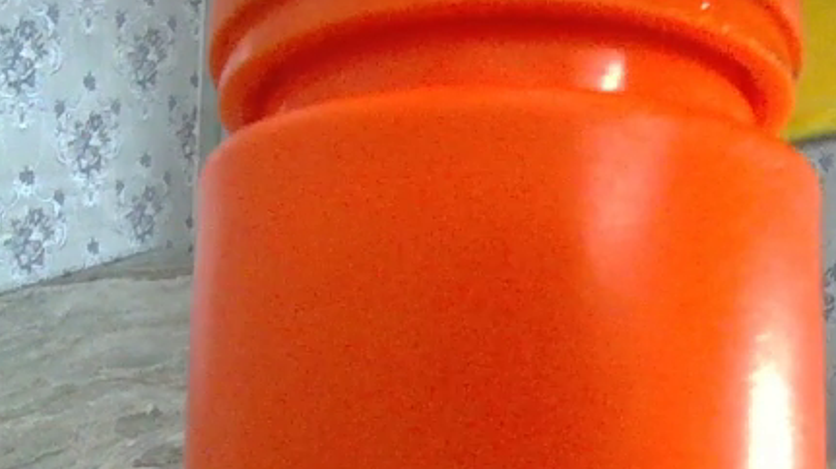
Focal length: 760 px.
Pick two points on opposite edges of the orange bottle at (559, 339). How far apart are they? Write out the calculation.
True size ≈ 4.6 cm
Endpoints: (192, 339), (823, 339)
Size in pixels = 823 - 192 = 631 px
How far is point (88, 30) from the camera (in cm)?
55.4
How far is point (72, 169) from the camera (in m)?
0.58
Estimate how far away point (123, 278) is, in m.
0.61
